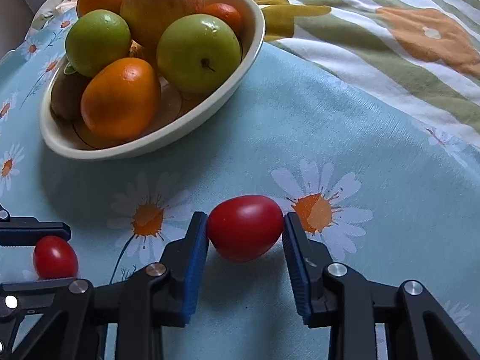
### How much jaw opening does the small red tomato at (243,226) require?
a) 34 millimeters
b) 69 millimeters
a

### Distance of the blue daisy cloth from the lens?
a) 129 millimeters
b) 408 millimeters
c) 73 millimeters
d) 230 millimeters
a

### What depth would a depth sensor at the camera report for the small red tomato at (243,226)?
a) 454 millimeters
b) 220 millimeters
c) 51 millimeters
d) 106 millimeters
d

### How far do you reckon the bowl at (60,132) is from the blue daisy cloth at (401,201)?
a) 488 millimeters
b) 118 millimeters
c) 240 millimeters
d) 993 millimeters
c

